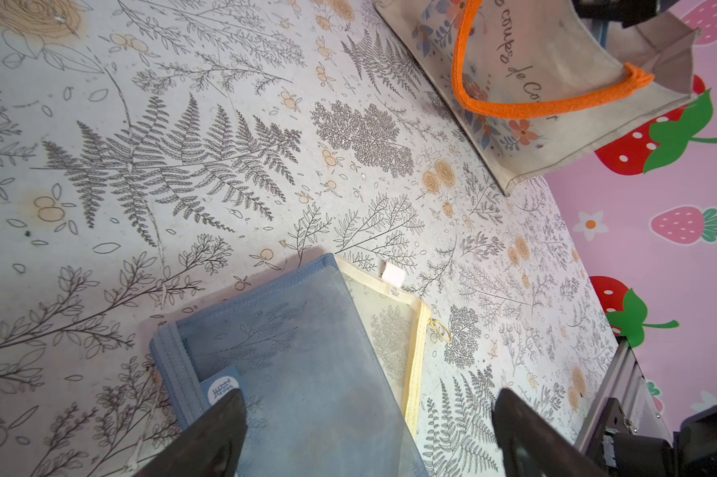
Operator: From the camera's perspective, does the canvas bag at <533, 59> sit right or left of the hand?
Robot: Right.
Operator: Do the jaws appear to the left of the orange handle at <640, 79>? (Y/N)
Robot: Y.
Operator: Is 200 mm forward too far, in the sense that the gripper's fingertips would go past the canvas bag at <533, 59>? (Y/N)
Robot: N.
